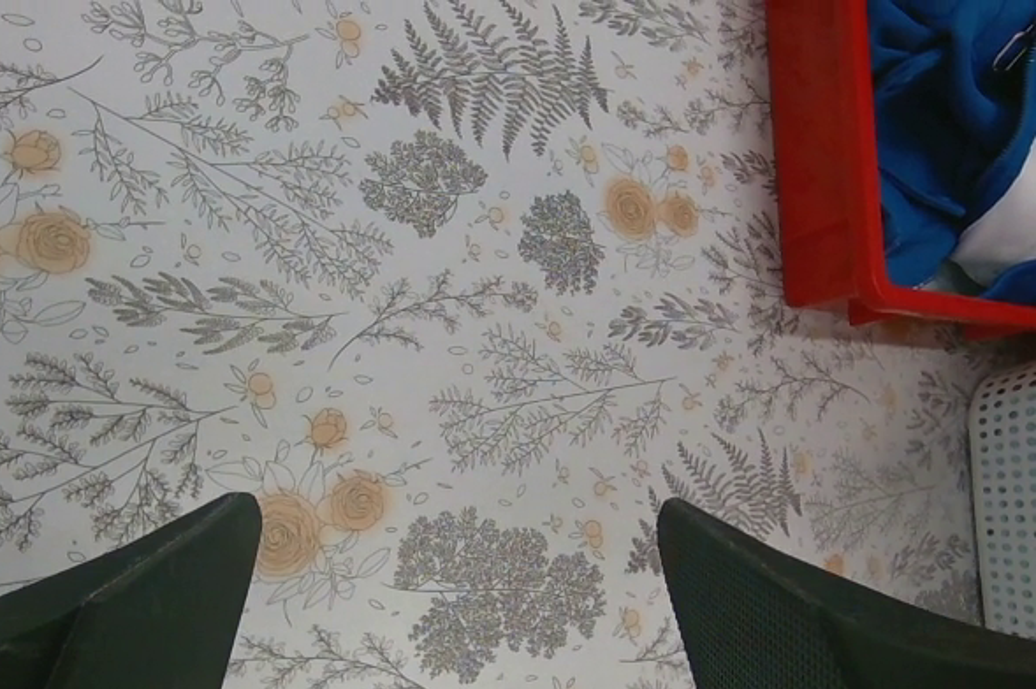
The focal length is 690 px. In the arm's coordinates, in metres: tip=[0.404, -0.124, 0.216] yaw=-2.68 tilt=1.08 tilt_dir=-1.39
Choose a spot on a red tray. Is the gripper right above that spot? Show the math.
Red tray: pixel (827, 157)
Going straight down, the gripper lands at: (267, 517)
Error right in the image ≈ 0.330 m
Error up in the image ≈ 0.231 m
Image right, in the arm's axes = (cos(yaw), sin(yaw)) = (cos(-2.68), sin(-2.68)) = (-0.895, -0.445)
Image up, in the arm's axes = (-sin(yaw), cos(yaw)) = (0.445, -0.895)
Move = error right × image right + error up × image up = 0.330 × (-0.895, -0.445) + 0.231 × (0.445, -0.895) = (-0.193, -0.354) m
Target = tip + move = (0.404, -0.124) + (-0.193, -0.354) = (0.211, -0.478) m
Length of the move = √((-0.193)² + (-0.354)²) = 0.403 m
Lined up (within 0.02 m)? 0.403 ≥ 0.02, so no
